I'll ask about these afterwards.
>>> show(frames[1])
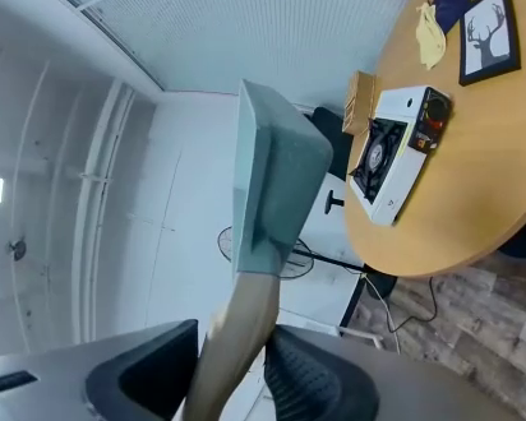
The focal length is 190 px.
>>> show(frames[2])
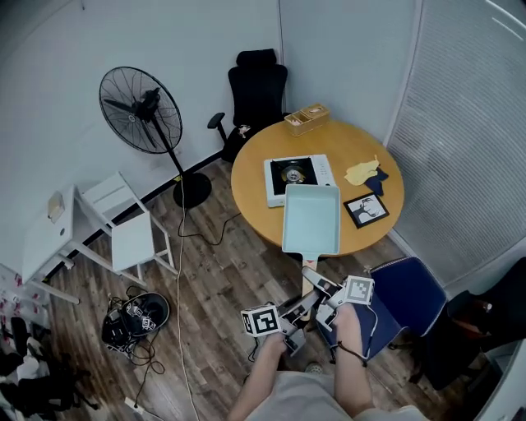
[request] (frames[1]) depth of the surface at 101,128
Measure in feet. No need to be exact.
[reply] 4 ft
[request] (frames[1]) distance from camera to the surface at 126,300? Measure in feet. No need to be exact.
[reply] 6 ft
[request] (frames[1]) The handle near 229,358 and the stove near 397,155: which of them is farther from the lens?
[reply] The stove
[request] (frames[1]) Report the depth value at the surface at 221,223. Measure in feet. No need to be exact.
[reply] 6 ft
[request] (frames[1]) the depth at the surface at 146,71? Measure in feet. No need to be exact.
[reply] 4 ft
